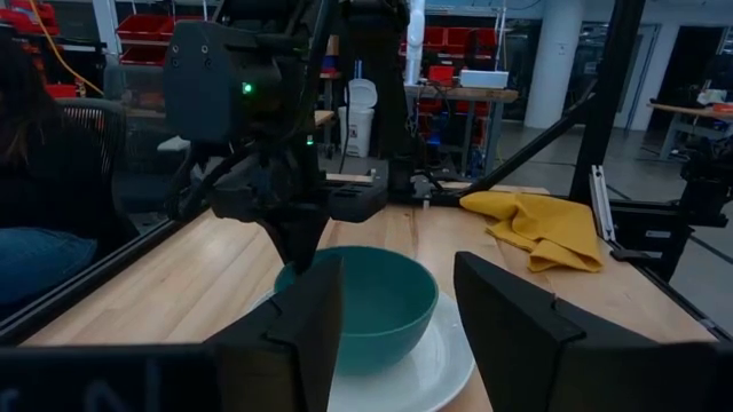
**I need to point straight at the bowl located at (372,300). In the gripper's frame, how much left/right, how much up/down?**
left 0.8 cm, then down 17.4 cm

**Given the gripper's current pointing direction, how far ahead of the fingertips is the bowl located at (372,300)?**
24.9 cm

